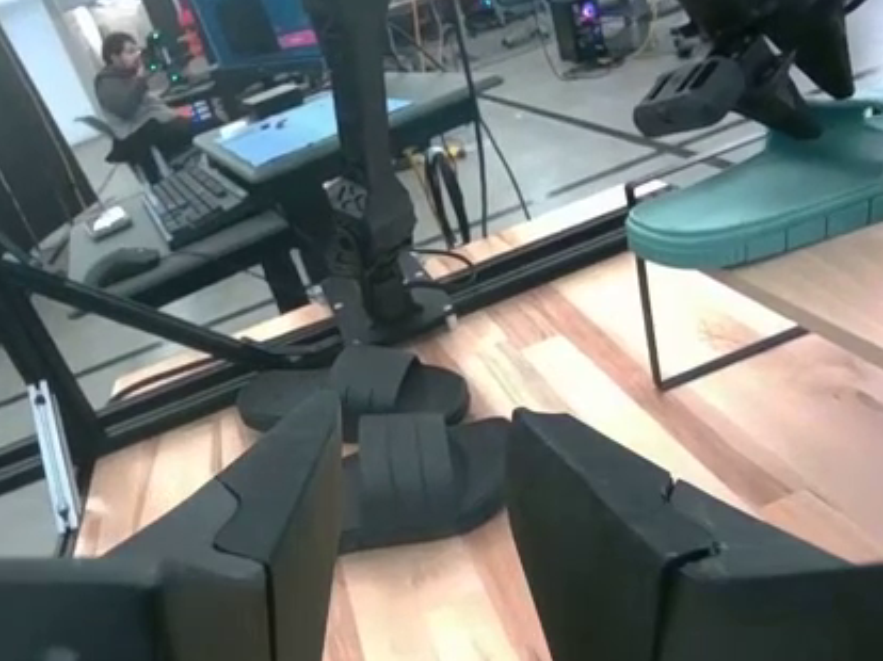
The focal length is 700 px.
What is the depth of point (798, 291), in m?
0.379
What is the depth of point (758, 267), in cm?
41.1
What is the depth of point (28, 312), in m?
0.689
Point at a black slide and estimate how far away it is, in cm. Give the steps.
Position in the image: (423, 476)
Edges: (422, 541), (426, 415)
Apparent size = sqrt((426 - 422)^2 + (541 - 415)^2) = 126 px
Actual size ≈ 9.4 cm
Distance = focal length * actual size / apparent size = 700 * 9.4 / 126 = 52.2 cm
